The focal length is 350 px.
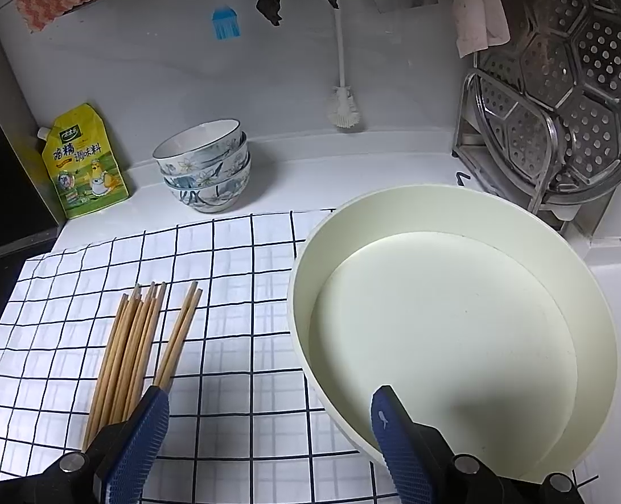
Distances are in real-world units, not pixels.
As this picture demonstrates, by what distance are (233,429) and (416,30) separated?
54.6cm

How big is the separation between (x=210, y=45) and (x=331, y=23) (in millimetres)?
166

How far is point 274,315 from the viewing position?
0.34 meters

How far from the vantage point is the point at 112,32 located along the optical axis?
1.189 feet

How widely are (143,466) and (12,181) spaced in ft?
1.81

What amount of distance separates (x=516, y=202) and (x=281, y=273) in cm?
32.7

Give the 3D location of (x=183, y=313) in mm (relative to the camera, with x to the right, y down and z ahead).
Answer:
(-131, 62, 340)

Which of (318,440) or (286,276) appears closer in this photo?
(318,440)

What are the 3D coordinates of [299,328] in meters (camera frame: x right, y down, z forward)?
(-0.008, 0.054, 0.245)

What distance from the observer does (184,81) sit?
44.3 centimetres

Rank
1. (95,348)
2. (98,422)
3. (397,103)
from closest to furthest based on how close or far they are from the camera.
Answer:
(98,422), (95,348), (397,103)

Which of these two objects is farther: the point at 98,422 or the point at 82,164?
the point at 82,164

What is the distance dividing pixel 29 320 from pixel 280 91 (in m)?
0.47

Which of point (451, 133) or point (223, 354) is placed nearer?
point (223, 354)

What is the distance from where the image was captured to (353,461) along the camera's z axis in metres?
0.23

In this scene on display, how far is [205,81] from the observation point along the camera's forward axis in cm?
44.9

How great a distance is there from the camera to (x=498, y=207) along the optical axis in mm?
333

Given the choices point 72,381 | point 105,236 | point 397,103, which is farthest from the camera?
point 397,103

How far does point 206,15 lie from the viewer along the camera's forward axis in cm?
37.9

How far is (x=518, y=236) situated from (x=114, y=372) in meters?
0.44

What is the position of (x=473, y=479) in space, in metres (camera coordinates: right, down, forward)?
(0.041, 0.051, 0.064)

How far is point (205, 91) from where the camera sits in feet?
1.51

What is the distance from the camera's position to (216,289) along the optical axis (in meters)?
0.36
